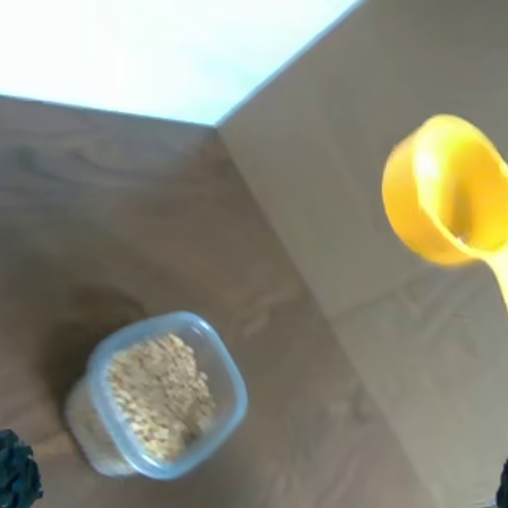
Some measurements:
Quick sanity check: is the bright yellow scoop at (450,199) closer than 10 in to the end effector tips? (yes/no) Yes
